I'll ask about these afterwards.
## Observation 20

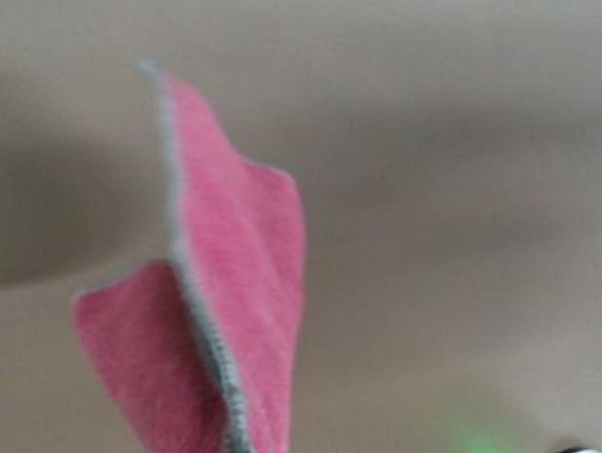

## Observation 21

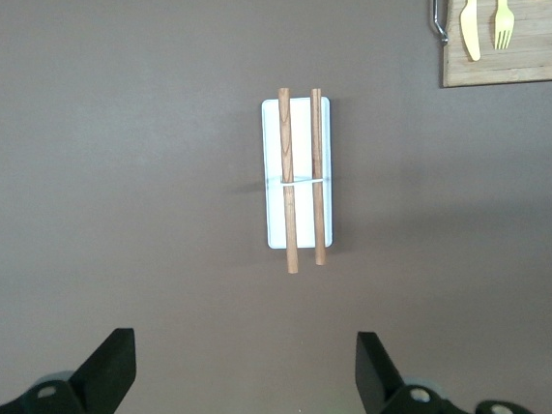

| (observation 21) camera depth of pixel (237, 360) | 0.671 meters |
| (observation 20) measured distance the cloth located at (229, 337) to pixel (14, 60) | 0.326 meters |
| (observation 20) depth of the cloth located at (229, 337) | 0.151 meters |
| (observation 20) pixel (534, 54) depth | 0.571 meters |
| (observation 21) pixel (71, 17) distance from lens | 0.582 meters |
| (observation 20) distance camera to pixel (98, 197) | 0.456 meters |
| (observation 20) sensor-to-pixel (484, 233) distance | 0.624 meters |
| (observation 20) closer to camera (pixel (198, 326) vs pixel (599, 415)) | pixel (198, 326) |
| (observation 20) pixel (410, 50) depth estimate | 0.520 meters |
